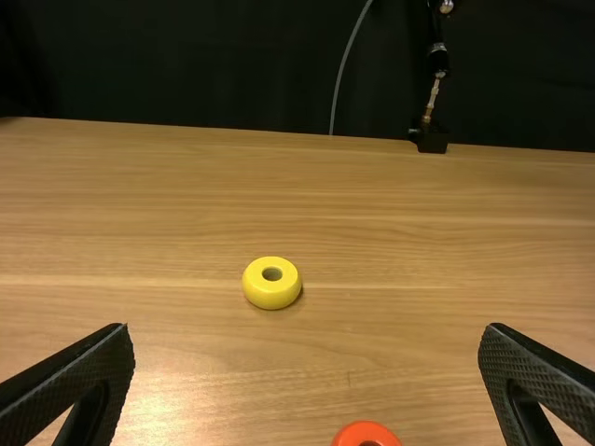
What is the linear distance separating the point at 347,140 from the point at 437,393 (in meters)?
0.437

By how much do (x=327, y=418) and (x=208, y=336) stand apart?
101mm

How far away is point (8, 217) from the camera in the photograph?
35.8cm

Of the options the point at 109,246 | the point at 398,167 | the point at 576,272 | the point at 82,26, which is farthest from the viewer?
the point at 82,26

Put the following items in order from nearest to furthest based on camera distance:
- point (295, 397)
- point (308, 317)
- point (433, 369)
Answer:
point (295, 397) → point (433, 369) → point (308, 317)

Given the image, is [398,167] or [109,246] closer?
[109,246]

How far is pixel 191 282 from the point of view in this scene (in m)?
0.308

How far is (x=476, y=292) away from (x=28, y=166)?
0.519 meters

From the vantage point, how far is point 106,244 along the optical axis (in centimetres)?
33.8

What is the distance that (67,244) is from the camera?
332 mm

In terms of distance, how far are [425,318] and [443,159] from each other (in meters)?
0.352

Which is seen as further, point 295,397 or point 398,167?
point 398,167

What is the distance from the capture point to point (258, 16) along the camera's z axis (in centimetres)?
57.5

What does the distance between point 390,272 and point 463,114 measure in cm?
50.8

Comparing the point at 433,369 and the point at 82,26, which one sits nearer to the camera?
the point at 433,369

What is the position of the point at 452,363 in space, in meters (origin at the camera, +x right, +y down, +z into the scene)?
(0.113, 0.102, 0.263)

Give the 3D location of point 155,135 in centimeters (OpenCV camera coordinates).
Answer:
(-21.4, -13.1, 54.7)

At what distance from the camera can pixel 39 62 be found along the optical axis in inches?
23.52

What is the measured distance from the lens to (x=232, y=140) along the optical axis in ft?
1.836

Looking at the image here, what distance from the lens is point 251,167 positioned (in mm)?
491

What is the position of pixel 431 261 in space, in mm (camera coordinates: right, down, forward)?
(132, 38, 358)

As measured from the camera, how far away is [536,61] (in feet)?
2.155

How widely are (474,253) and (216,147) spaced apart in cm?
36.7
